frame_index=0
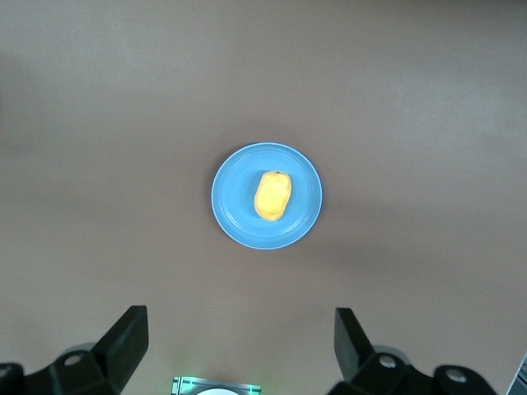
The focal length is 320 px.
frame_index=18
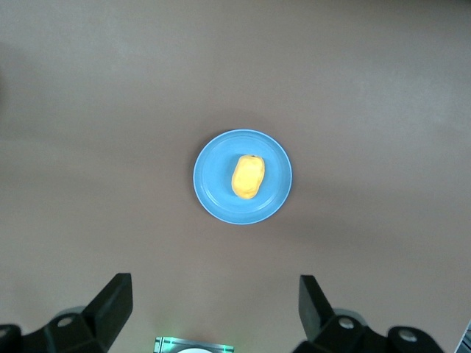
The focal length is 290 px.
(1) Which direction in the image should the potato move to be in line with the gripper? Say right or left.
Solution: Left.
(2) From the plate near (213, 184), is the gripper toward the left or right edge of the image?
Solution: Right.
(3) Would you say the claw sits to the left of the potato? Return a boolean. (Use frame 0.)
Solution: True
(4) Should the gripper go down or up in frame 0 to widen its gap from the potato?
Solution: Down.
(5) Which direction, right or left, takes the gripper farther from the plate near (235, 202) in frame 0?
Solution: Right.
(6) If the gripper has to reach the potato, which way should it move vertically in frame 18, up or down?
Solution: Up.
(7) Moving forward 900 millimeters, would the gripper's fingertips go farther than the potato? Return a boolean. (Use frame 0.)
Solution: True
